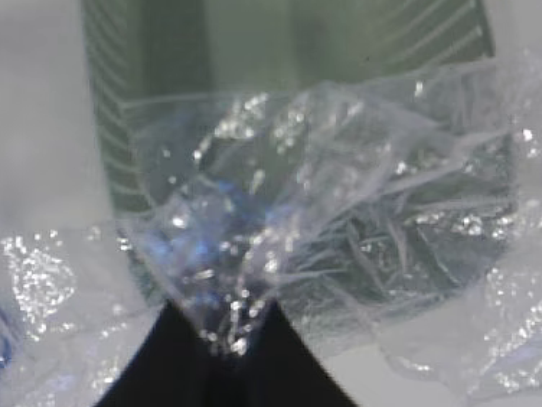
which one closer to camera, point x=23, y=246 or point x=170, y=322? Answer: point x=170, y=322
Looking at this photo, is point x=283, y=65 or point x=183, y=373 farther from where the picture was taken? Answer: point x=283, y=65
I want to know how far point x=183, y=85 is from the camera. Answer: around 35.5 centimetres
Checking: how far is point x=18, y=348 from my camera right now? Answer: around 33.5 centimetres
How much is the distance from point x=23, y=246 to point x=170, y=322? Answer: around 26.6 centimetres
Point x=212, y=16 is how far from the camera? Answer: around 36.1 centimetres
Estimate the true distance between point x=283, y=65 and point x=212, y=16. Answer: around 4.5 centimetres
